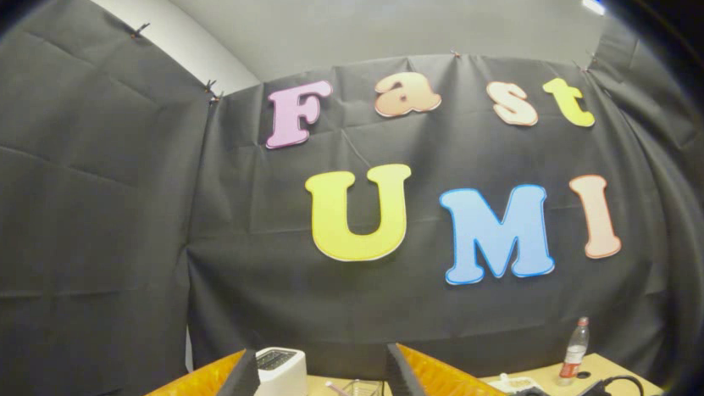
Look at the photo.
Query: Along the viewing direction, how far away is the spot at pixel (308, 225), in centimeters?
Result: 86.2 centimeters
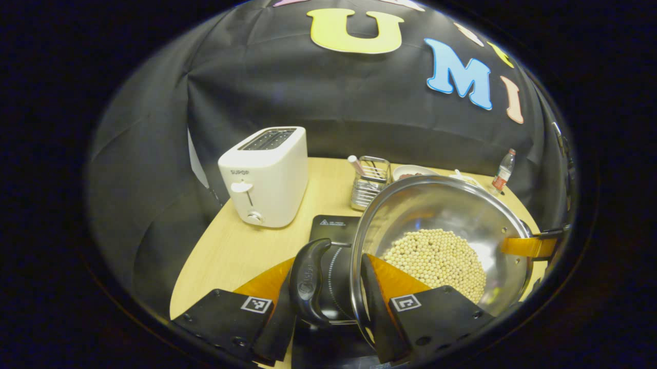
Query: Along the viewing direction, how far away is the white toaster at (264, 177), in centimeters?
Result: 24.4 centimeters
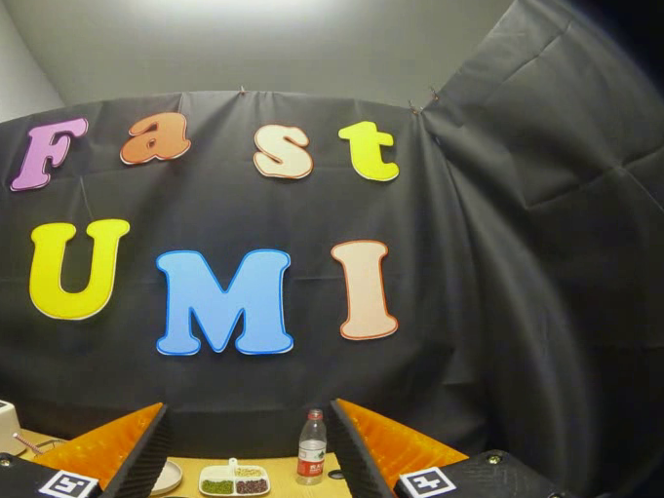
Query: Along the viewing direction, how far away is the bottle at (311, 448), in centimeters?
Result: 54.2 centimeters
